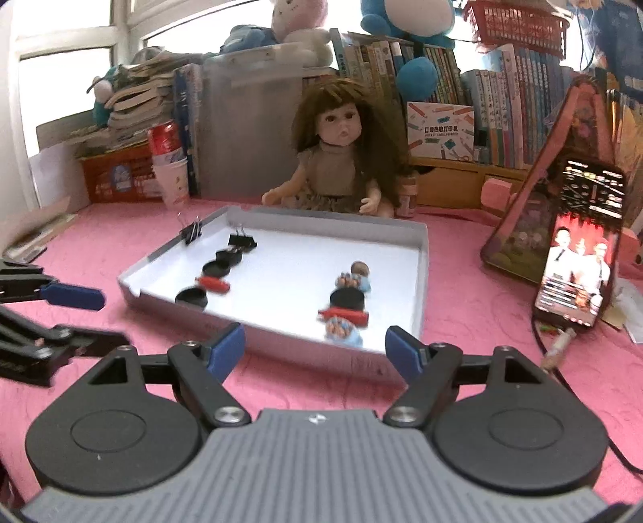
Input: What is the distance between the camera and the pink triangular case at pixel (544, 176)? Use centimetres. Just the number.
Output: 24.4
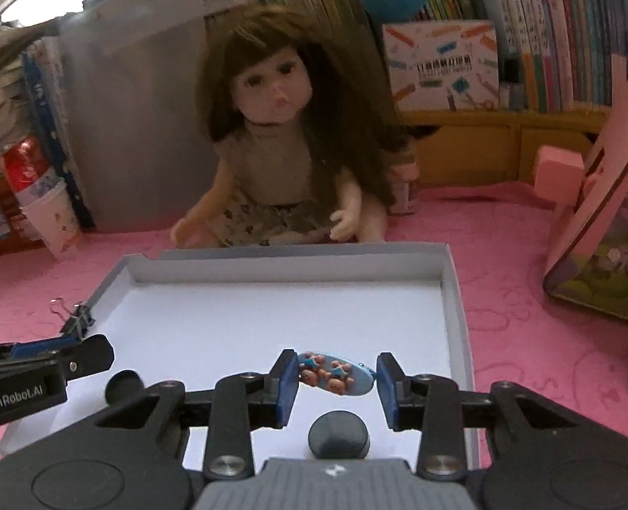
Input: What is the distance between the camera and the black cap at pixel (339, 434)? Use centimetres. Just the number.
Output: 18.4
